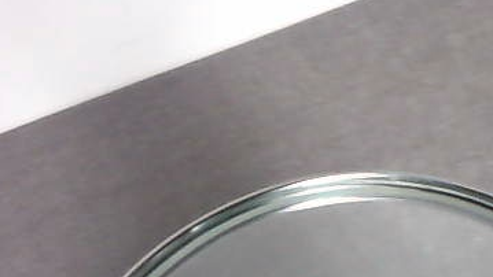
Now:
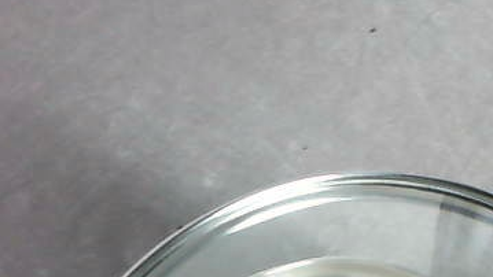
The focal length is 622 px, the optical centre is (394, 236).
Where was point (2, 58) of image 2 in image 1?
[469, 50]
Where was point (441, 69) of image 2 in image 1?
out of view
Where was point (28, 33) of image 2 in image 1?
[492, 35]
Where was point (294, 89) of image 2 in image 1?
out of view
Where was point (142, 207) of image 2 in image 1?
out of view
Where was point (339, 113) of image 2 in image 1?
out of view
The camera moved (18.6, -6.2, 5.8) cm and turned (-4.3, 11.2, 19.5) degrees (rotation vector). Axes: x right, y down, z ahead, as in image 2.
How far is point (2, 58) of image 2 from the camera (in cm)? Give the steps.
In image 1: (469, 50)
Lens distortion: small
With the camera's turn undone = (469, 50) rotated by (4.3, -11.2, -19.5) degrees = (273, 3)
Parallax in x = 273 - 2 = 271 px
Pixels from centre = 273 - 394 = -121 px
Depth = (focal length × move right - pixels from centre × move ahead) / parallax = (622 × 18.6 - (-121) × 5.8) / 271 = (11569.2 - (-701.8)) / 271 = 12271 / 271 = 45.3 cm
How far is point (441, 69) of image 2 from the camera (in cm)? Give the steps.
In image 1: out of view, so can't triangulate
Estimated depth ≈ 49.6 cm
